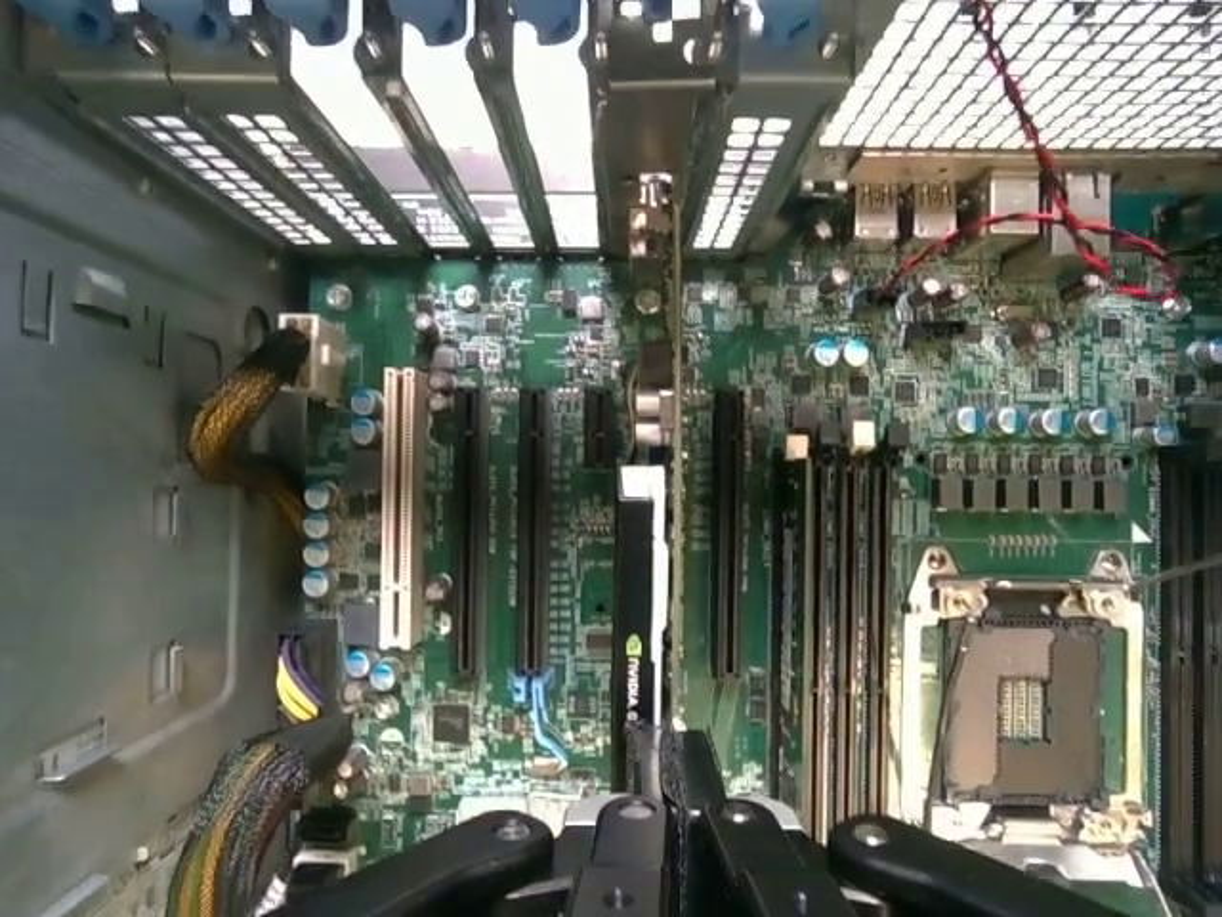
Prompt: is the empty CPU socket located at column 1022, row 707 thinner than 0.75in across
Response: Nope

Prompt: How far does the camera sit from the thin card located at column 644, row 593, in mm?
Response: The z-distance from the camera to the thin card located at column 644, row 593 is 169mm.

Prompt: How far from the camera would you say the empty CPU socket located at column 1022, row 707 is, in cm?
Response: From the lens, the empty CPU socket located at column 1022, row 707 is about 23.6cm away.

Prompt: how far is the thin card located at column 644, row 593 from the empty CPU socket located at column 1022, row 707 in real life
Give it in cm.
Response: The 3D distance between the empty CPU socket located at column 1022, row 707 and the thin card located at column 644, row 593 comes to 14.9cm.

